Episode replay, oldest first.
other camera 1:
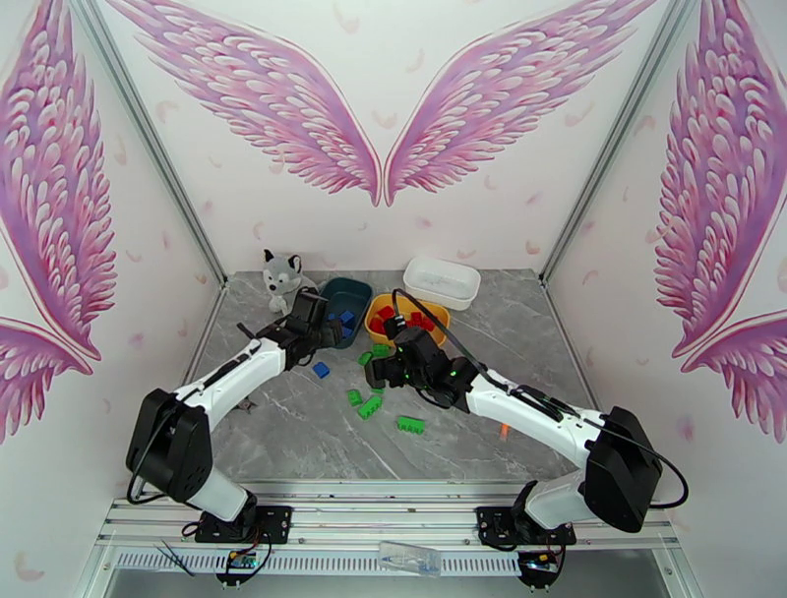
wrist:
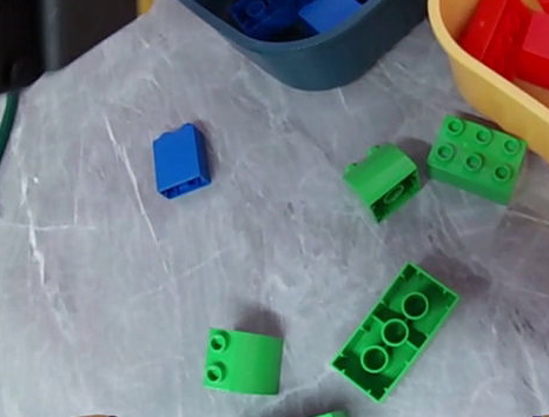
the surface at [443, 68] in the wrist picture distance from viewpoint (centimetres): 28
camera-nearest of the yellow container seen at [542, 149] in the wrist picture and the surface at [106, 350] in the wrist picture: yellow container seen at [542, 149] in the wrist picture
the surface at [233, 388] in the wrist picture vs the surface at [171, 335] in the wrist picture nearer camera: surface at [233, 388] in the wrist picture
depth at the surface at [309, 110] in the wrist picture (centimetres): 31
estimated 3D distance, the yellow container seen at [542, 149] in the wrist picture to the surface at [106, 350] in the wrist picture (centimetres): 29
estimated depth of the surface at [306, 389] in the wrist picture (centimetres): 25
